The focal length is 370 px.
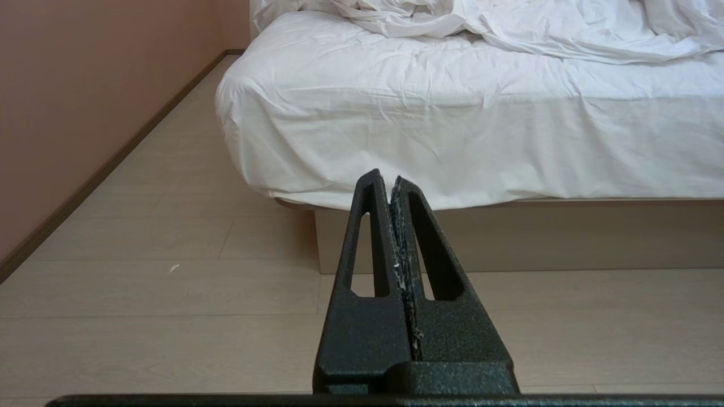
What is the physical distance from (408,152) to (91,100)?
1261mm

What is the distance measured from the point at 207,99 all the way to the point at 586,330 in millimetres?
1998

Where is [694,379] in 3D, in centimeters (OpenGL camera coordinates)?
(72.9, -37.8, -79.9)

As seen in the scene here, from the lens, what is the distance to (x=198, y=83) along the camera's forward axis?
2190 mm

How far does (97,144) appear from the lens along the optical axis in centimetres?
135.2

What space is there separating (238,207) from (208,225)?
115 millimetres

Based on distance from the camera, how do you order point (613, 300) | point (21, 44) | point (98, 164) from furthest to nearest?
point (98, 164)
point (21, 44)
point (613, 300)

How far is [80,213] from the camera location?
1.218 metres

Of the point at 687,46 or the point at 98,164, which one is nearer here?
the point at 687,46

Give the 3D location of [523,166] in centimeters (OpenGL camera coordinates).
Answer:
(32.0, 8.0, -72.2)

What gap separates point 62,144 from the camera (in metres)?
1.192

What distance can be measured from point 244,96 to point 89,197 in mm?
977

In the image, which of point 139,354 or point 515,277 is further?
point 515,277

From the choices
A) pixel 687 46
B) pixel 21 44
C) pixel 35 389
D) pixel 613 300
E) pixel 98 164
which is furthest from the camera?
pixel 98 164

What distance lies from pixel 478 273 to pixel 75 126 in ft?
4.605

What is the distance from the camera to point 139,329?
0.878 metres

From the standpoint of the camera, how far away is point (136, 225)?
46.15 inches

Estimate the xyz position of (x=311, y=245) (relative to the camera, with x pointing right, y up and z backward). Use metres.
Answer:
(-0.150, -0.116, -1.095)

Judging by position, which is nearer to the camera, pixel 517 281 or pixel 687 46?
pixel 687 46

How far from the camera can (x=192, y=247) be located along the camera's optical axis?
108.9cm

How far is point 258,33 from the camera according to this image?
123.8 cm

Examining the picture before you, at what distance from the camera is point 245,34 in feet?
8.762

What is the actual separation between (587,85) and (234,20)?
101.72 inches
